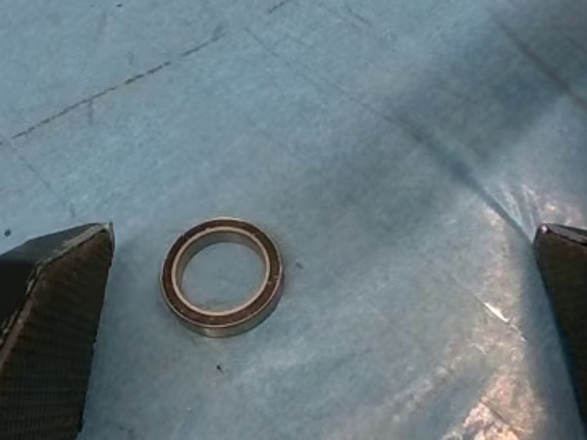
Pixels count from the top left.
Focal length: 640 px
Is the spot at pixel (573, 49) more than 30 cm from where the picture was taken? Nope.
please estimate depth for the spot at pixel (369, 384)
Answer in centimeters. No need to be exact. 10 cm.
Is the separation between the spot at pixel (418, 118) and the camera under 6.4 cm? Nope.
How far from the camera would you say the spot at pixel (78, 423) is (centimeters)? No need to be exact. 9 cm.
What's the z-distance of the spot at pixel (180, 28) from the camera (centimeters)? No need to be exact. 15 cm.
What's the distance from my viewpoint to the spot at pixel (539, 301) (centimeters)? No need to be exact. 10 cm.
